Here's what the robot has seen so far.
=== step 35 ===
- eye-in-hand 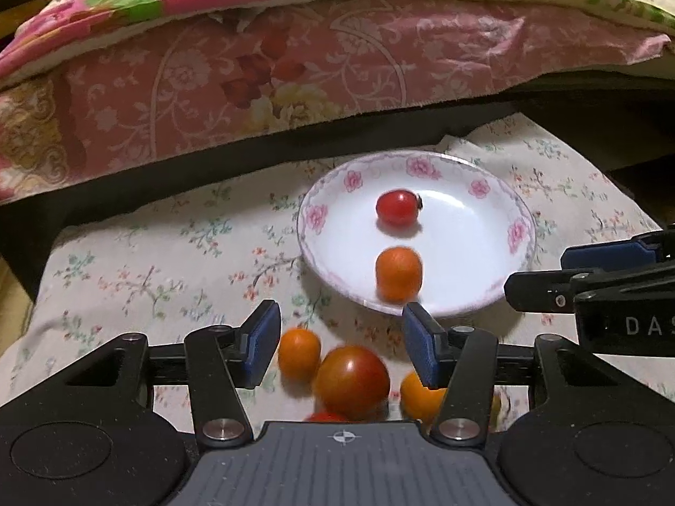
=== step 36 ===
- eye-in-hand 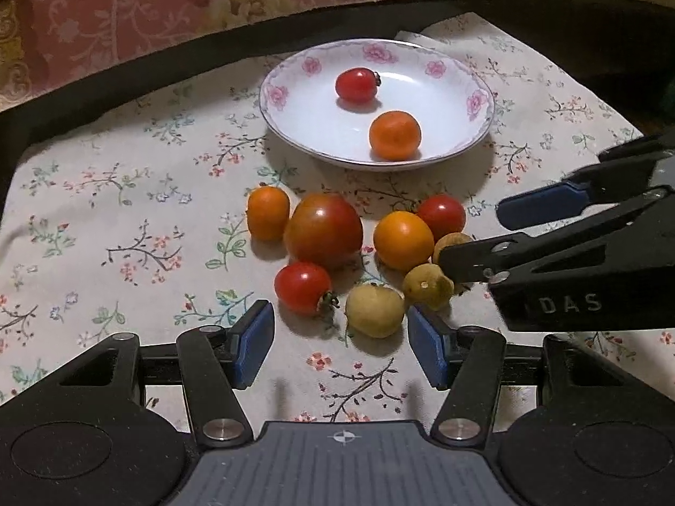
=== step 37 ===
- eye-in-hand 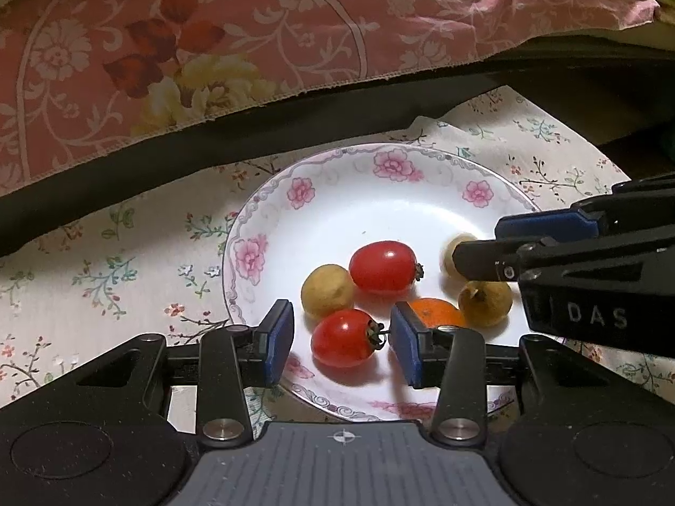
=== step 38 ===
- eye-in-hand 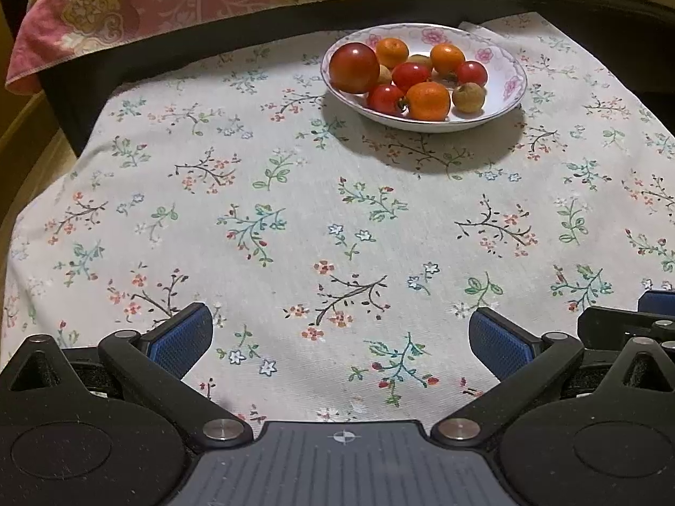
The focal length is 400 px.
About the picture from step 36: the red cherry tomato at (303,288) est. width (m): 0.027
